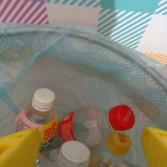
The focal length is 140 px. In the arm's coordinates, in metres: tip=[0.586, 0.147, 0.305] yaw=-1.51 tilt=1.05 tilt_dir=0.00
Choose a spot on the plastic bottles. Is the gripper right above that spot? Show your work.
Plastic bottles: pixel (79, 128)
Going straight down, the gripper lands at: (82, 153)
Gap right in the image ≈ -0.005 m
Gap up in the image ≈ 0.035 m
Image right, in the arm's axes = (cos(yaw), sin(yaw)) = (cos(-1.51), sin(-1.51)) = (0.061, -0.998)
Image up, in the arm's axes = (-sin(yaw), cos(yaw)) = (0.998, 0.061)
Move = gap right × image right + gap up × image up = -0.005 × (0.061, -0.998) + 0.035 × (0.998, 0.061) = (0.035, 0.007) m
Target = tip + move = (0.586, 0.147) + (0.035, 0.007) = (0.621, 0.154) m
Distance to move = √(0.035² + 0.007²) = 0.036 m
Lined up (within 0.02 m)? 0.036 ≥ 0.02, so no
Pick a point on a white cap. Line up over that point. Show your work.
White cap: pixel (44, 98)
Going straight down, the gripper lands at: (82, 153)
Gap right in the image ≈ -0.057 m
Gap up in the image ≈ 0.068 m
Image right, in the arm's axes = (cos(yaw), sin(yaw)) = (cos(-1.51), sin(-1.51)) = (0.061, -0.998)
Image up, in the arm's axes = (-sin(yaw), cos(yaw)) = (0.998, 0.061)
Move = gap right × image right + gap up × image up = -0.057 × (0.061, -0.998) + 0.068 × (0.998, 0.061) = (0.064, 0.061) m
Target = tip + move = (0.586, 0.147) + (0.064, 0.061) = (0.650, 0.208) m
Distance to move = √(0.064² + 0.061²) = 0.088 m
Lined up to begin with (within 0.02 m)? 0.088 ≥ 0.02, so no
